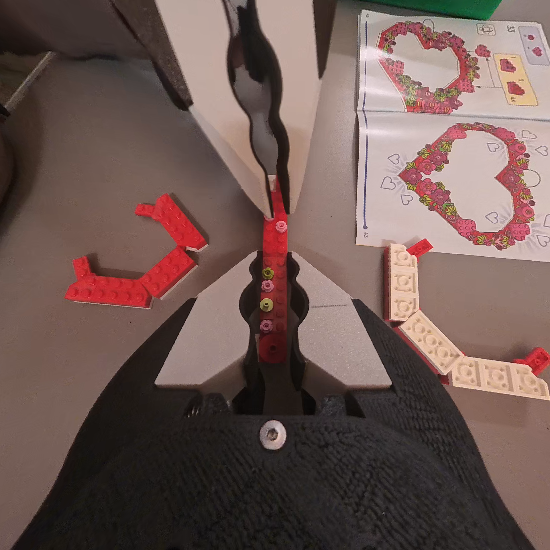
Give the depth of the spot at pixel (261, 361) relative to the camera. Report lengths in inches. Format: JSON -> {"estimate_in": 5.3}
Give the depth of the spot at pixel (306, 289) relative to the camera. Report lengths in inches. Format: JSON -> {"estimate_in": 3.9}
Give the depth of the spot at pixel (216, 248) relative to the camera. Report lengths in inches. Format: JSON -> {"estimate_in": 6.3}
